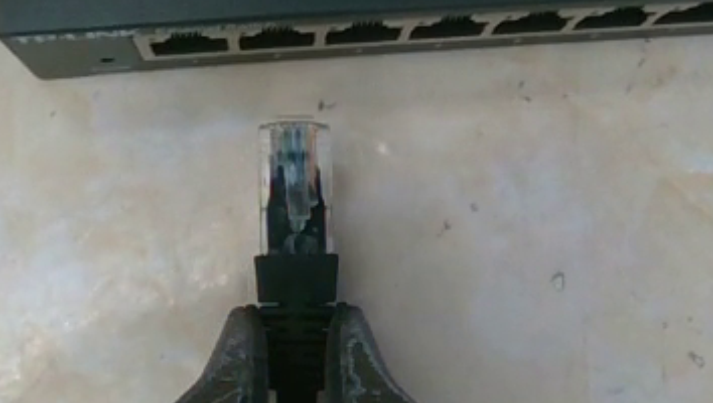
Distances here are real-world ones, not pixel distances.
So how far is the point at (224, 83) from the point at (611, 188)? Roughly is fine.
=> 73mm
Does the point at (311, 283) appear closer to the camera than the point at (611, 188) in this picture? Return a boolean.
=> true
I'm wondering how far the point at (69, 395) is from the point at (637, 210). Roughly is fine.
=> 107mm
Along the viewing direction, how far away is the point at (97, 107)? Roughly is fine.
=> 155mm
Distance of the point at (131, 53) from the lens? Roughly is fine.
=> 144mm
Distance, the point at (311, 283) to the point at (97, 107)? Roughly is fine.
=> 53mm
